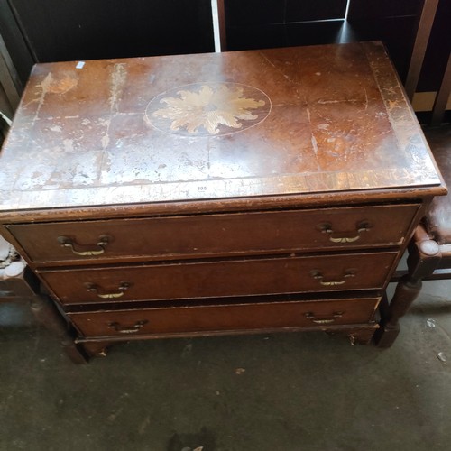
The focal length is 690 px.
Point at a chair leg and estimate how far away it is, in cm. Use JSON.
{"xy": [409, 285], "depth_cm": 144.1}
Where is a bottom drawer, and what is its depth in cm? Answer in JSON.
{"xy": [225, 317], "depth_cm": 152.7}
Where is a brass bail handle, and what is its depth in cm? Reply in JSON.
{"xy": [86, 247], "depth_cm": 129.1}
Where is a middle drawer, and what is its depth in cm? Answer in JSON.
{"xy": [222, 279], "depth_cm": 140.2}
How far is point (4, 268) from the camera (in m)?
1.39
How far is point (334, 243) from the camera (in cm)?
131.1
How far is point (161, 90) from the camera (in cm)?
138.8
